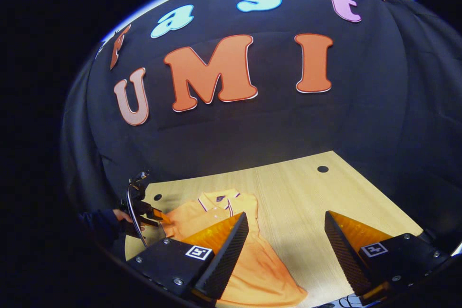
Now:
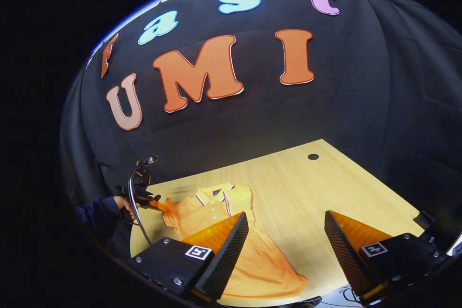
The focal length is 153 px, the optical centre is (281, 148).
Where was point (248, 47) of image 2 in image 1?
[266, 49]
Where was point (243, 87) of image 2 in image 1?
[257, 91]
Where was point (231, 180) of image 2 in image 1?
[237, 187]
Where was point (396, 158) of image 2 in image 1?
[404, 174]
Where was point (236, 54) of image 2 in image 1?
[253, 56]
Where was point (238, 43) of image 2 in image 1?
[256, 45]
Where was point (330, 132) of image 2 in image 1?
[341, 144]
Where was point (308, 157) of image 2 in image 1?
[318, 168]
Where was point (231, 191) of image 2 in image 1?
[236, 199]
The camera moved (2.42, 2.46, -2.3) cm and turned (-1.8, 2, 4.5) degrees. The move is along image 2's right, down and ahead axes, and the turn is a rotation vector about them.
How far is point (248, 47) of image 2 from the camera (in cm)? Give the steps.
In image 1: (266, 49)
Lens distortion: too large to triangulate
Estimated depth: about 49.3 cm
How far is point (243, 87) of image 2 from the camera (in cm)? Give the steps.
In image 1: (257, 91)
Lens distortion: too large to triangulate
Estimated depth: about 59.5 cm
